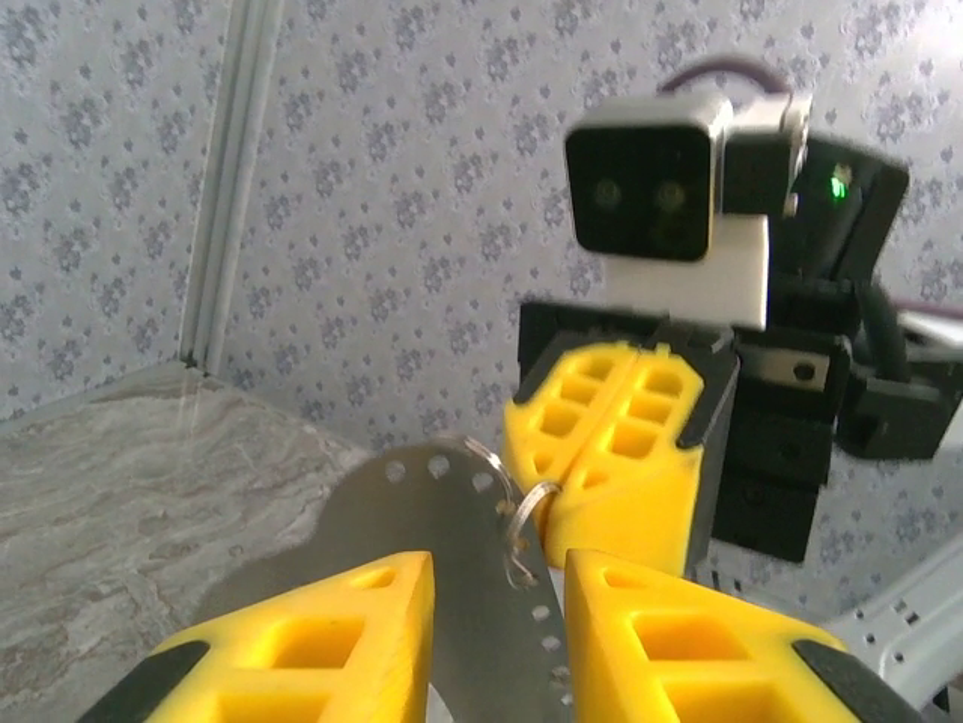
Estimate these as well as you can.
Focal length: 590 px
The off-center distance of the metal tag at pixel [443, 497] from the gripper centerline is 11 mm left.
